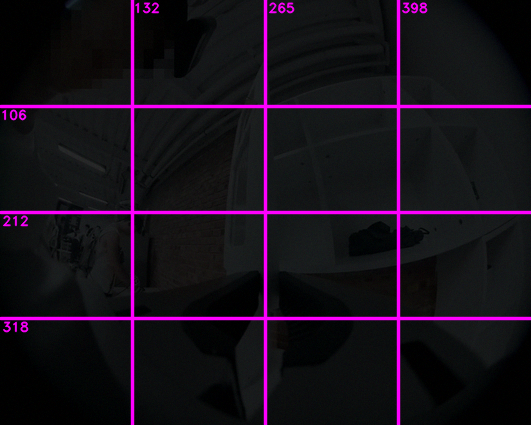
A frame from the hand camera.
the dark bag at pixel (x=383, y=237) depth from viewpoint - 0.30 m.
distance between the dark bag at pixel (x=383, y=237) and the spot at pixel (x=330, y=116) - 0.56 m.
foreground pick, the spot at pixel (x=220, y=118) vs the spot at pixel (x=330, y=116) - The spot at pixel (x=330, y=116).
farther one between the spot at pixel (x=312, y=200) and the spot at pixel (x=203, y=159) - The spot at pixel (x=203, y=159).
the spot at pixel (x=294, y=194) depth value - 0.57 m.
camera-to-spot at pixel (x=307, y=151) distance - 0.34 m.
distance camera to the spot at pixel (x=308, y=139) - 0.33 m.
